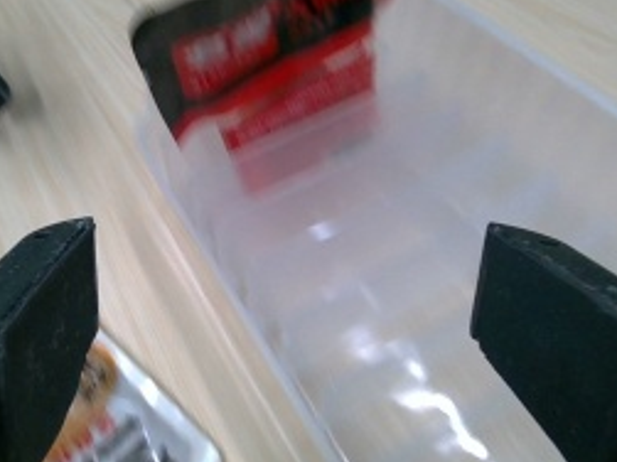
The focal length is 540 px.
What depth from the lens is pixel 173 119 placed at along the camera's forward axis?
7.58 inches

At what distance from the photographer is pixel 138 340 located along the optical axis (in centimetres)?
24.0

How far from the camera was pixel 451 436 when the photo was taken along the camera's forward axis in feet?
0.732

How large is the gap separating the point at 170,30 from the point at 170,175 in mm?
84

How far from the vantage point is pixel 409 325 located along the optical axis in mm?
248

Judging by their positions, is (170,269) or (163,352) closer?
(163,352)

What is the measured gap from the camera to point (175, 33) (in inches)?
6.41

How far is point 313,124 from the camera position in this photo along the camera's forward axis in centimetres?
23.6

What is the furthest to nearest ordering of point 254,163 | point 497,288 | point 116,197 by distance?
1. point 116,197
2. point 254,163
3. point 497,288

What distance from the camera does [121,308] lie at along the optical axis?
0.248m

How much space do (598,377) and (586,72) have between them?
1.098 ft

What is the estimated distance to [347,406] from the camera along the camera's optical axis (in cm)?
22.8

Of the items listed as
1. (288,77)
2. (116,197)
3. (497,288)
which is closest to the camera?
(497,288)

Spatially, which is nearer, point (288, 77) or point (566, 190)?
point (288, 77)

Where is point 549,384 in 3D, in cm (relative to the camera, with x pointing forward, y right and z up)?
(8.6, 3.5, -2.3)

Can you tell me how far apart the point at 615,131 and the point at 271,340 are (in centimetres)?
15.5

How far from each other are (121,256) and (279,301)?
85 millimetres

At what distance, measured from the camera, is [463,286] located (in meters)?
0.260

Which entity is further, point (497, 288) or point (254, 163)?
point (254, 163)

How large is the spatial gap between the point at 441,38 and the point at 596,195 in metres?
0.094

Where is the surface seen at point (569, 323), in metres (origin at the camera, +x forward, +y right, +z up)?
(0.081, 0.036, -0.013)

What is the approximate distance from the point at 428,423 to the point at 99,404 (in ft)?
0.435

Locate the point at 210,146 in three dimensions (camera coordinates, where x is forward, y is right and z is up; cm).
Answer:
(21.8, -4.1, 3.5)
